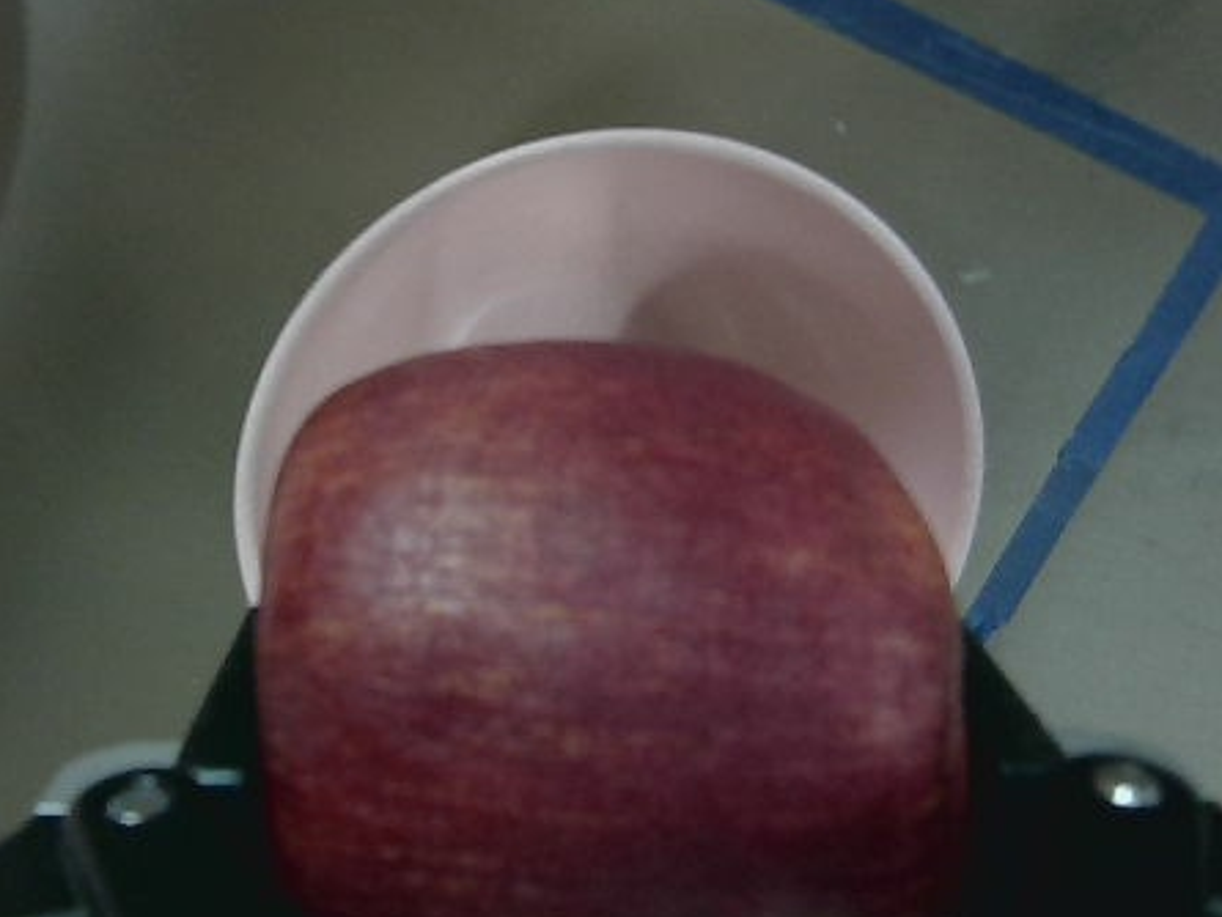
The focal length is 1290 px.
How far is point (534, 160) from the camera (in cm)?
21.9
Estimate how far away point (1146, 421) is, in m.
0.270
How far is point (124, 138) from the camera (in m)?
0.236
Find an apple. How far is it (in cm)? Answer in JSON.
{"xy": [608, 630], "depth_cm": 10.6}
